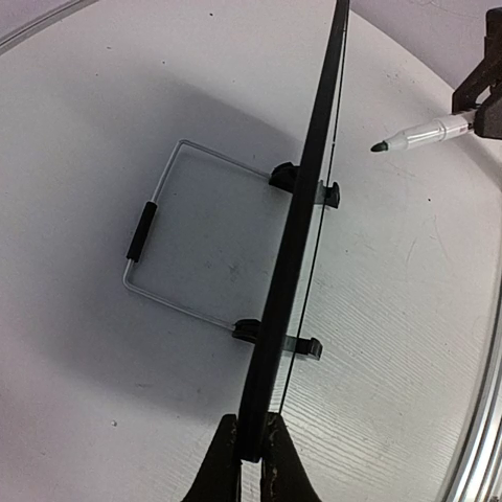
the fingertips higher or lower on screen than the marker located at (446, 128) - Lower
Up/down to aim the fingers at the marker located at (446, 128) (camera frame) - Up
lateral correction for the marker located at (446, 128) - Right
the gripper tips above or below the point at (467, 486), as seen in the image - Above
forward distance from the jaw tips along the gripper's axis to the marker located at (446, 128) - 7.5 cm
